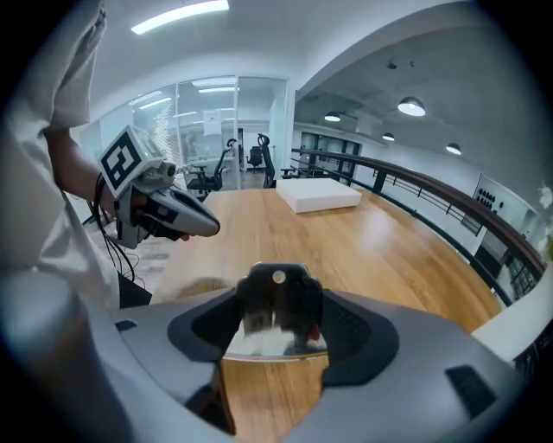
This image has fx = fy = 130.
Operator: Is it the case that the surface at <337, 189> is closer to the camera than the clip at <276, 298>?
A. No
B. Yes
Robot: A. No
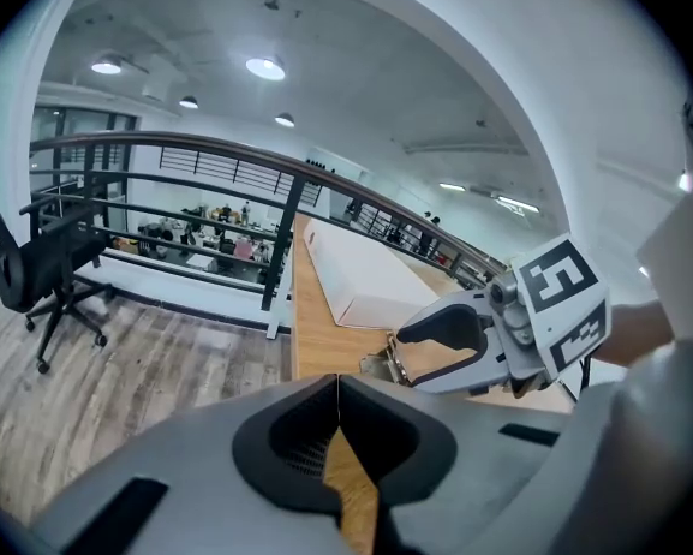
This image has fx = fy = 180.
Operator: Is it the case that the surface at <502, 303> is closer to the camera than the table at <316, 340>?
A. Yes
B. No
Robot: A. Yes
